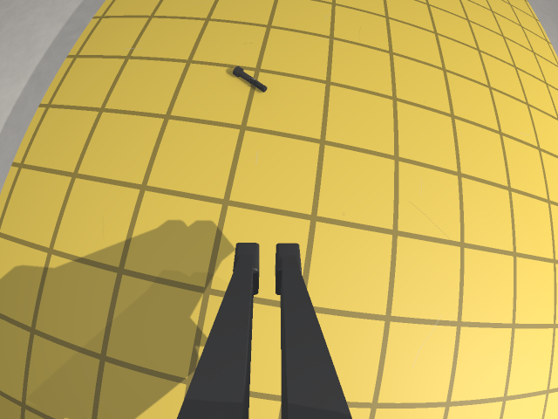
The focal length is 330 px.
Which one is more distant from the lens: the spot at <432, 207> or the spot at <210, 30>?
the spot at <210, 30>

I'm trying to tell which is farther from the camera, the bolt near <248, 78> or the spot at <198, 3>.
the spot at <198, 3>

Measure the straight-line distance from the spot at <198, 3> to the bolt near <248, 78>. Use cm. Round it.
12 cm

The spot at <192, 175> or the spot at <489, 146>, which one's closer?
the spot at <192, 175>

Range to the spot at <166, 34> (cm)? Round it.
25 cm

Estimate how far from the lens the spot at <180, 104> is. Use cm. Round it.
22 cm

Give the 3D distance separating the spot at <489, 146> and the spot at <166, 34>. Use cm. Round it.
30 cm

